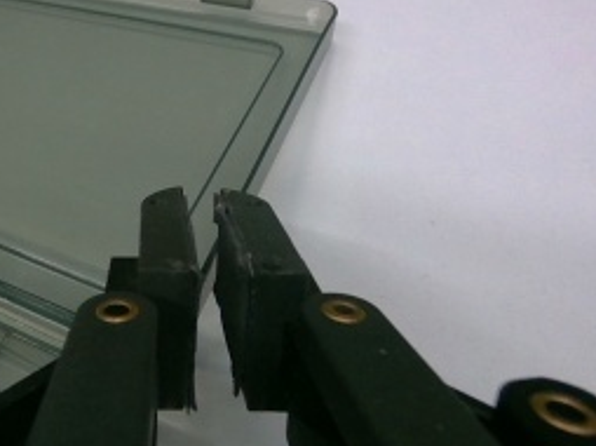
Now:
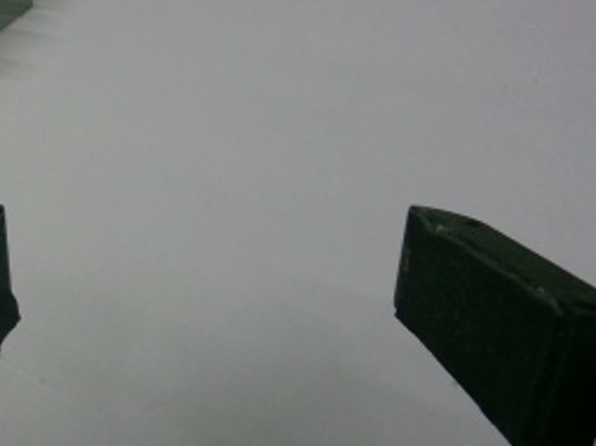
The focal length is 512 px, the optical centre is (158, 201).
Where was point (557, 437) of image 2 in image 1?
on the gripper
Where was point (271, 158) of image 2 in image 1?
out of view
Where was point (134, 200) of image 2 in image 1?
out of view
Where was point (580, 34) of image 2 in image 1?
out of view
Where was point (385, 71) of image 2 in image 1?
out of view
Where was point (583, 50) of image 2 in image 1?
out of view
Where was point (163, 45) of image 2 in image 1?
out of view
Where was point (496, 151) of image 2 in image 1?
out of view
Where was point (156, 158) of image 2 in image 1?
out of view
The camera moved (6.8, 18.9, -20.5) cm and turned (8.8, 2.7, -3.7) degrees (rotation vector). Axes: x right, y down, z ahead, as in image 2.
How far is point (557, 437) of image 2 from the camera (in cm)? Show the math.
Match in image 1: it moves with the camera, so can't triangulate
Estimated depth ≈ 6.6 cm
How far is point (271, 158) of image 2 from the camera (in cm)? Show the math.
Match in image 1: out of view, so can't triangulate
Estimated depth ≈ 20.9 cm
